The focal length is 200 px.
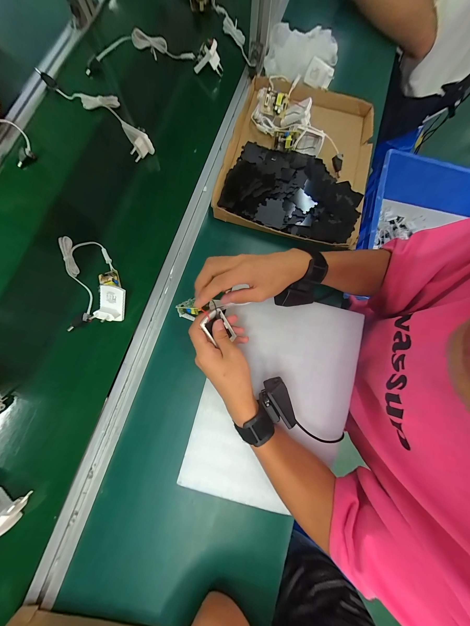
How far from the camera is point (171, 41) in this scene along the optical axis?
0.651 meters

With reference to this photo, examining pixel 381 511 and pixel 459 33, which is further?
pixel 459 33

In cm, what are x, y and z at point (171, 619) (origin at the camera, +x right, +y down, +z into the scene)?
(-8.8, 42.8, 27.7)

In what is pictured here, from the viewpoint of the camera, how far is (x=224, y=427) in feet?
1.044

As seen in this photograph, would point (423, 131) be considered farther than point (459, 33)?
Yes

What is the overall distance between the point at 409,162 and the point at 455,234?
72.9 cm

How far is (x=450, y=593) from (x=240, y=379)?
8.96 inches

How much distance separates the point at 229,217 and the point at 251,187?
0.073 m

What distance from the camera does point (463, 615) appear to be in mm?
141

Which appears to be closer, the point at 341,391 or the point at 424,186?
the point at 341,391

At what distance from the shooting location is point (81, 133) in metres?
0.554

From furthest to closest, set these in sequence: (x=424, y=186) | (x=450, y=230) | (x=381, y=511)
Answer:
(x=424, y=186), (x=450, y=230), (x=381, y=511)

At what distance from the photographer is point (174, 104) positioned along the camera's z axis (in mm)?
555

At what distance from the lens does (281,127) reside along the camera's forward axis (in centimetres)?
42.3

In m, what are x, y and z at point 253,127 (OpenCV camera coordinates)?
(0.040, -0.392, 0.418)

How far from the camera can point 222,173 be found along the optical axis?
1.299ft

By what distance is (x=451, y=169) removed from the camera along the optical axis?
0.731 meters

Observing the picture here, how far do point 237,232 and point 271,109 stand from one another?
0.263m

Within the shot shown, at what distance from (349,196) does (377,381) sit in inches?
14.01

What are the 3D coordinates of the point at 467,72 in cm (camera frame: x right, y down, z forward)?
(78.3, -81.1, 66.9)

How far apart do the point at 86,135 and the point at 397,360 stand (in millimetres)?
904

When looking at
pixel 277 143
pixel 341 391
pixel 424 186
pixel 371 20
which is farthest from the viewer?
pixel 424 186

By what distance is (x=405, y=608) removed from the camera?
0.574 ft
